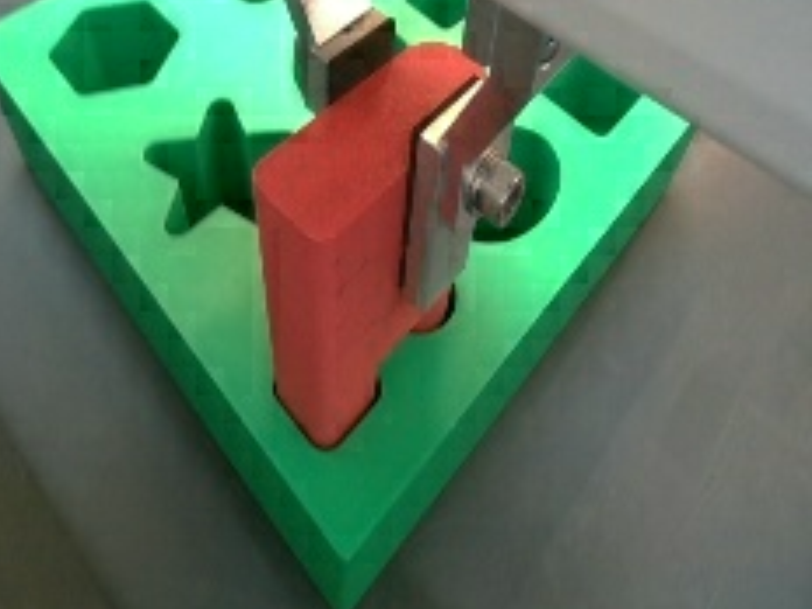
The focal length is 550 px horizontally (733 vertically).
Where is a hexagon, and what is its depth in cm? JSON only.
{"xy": [124, 47], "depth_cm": 26.2}
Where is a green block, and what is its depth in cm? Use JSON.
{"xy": [145, 96], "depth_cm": 21.7}
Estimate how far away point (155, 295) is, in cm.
17.6
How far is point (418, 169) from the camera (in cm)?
11.8
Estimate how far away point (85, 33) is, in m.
0.249
